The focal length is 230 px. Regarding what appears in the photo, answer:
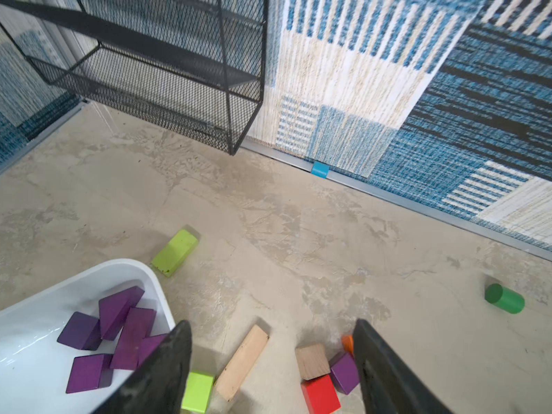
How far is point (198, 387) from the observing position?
0.24 m

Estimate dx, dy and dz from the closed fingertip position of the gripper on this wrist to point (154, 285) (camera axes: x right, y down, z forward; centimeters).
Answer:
(-13.3, 3.1, 15.9)

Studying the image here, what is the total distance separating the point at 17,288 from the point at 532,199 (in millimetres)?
765

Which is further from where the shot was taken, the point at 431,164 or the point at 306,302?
the point at 431,164

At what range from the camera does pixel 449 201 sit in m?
0.44

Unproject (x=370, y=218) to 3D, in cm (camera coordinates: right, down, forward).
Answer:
(16.4, 1.9, 40.8)

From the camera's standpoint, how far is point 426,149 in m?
0.38

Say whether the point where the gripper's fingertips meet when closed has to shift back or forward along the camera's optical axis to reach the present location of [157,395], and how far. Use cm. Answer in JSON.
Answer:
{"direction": "back", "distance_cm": 2.6}

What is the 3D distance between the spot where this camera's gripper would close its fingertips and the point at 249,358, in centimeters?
21.8

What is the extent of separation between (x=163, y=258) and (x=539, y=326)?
55.7 centimetres

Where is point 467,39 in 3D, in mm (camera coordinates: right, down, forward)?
(221, -181, 269)

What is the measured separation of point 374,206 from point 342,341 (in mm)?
218

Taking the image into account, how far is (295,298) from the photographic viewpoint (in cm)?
32.9

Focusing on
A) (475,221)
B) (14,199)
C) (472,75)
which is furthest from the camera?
(475,221)

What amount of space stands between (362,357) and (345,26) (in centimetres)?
34.8

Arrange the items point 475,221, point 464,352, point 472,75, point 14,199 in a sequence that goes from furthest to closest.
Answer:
point 475,221, point 14,199, point 464,352, point 472,75

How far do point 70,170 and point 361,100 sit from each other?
490 millimetres

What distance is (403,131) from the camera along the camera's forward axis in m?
0.38

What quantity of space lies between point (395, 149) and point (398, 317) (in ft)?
0.82

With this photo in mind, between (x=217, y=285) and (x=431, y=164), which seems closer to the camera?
(x=217, y=285)

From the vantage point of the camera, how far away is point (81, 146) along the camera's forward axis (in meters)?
0.41

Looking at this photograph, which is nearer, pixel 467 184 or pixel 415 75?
pixel 415 75

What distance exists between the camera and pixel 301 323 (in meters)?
0.32

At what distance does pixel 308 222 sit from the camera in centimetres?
39.0

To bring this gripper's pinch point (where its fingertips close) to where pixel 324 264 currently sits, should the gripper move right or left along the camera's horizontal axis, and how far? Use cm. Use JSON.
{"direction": "right", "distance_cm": 7.4}

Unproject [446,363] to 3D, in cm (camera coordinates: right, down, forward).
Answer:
(22.6, 19.3, 31.1)

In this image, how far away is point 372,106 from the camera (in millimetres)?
363
